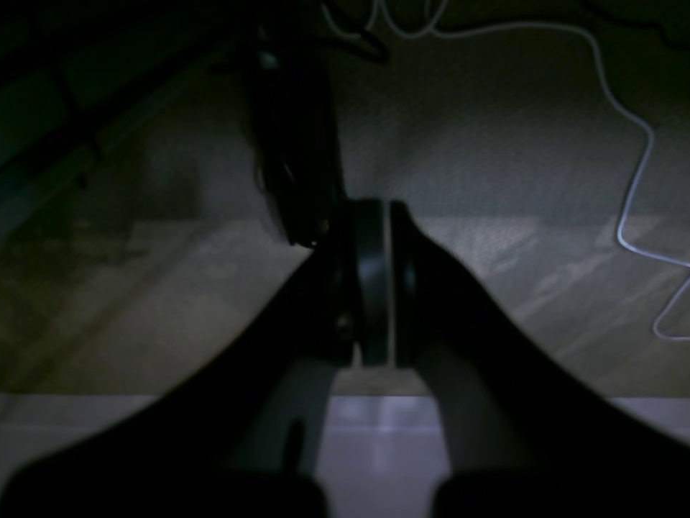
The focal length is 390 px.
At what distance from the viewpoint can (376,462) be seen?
1082mm

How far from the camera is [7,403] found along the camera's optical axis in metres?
1.21

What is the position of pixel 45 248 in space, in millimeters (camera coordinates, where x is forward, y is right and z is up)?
(861, -603, 21)

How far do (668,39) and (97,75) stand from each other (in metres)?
0.66

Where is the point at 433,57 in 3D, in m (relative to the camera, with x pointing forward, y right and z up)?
(0.530, 0.123, 0.276)

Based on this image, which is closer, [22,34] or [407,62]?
[22,34]

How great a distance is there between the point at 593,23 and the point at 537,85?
0.316 ft

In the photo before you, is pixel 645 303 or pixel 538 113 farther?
pixel 645 303

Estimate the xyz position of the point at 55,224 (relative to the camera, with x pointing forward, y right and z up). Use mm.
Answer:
(822, -557, 66)

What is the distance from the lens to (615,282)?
772mm

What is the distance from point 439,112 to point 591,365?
79.2 centimetres

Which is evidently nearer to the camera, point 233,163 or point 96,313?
point 233,163

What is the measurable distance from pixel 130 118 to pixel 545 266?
0.75 meters

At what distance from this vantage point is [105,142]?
18.4 cm

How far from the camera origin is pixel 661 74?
51.7cm

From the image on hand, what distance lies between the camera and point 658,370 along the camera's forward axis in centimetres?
95.9

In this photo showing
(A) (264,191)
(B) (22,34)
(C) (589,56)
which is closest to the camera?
(B) (22,34)

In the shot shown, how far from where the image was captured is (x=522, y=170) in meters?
0.63

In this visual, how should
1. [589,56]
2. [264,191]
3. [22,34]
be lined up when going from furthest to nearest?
1. [264,191]
2. [589,56]
3. [22,34]

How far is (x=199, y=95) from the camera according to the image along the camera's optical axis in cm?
62.9

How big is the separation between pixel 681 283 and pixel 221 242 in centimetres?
96.5

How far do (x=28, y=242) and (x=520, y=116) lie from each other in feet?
3.14

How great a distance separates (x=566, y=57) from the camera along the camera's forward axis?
1.685 feet
